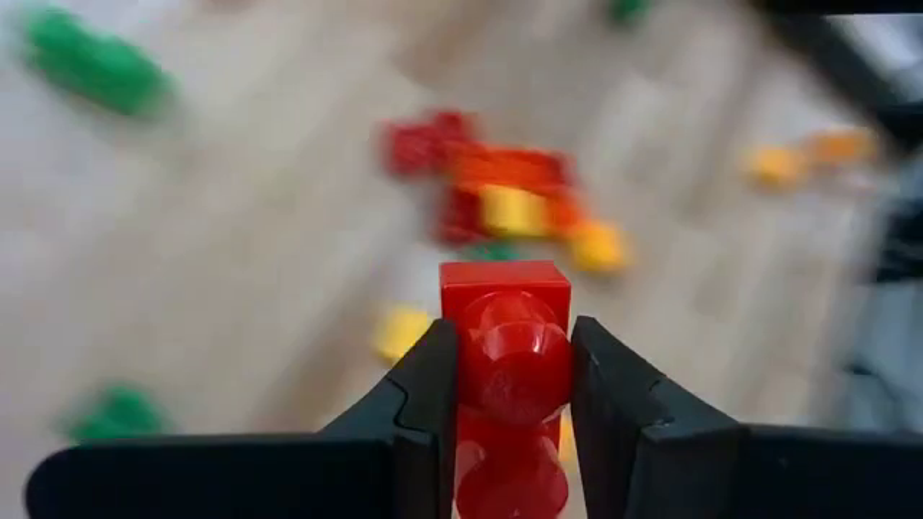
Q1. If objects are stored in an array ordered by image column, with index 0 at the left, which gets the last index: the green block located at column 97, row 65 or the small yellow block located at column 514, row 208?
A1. The small yellow block

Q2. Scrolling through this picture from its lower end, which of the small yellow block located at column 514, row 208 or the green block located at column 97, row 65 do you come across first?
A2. The small yellow block

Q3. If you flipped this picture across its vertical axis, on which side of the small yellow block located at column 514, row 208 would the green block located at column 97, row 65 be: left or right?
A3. Right

